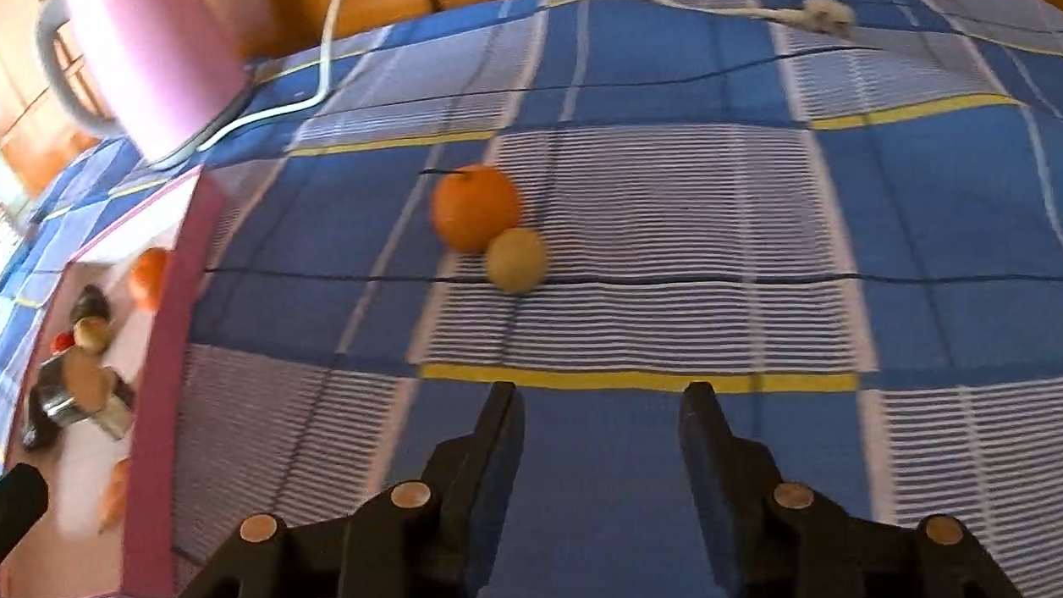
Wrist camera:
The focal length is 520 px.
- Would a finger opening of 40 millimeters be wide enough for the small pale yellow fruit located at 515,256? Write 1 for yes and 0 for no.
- 1
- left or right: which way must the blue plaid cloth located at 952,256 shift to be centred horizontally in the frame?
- left
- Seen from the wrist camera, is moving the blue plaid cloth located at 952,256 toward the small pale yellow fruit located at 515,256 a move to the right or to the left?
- left
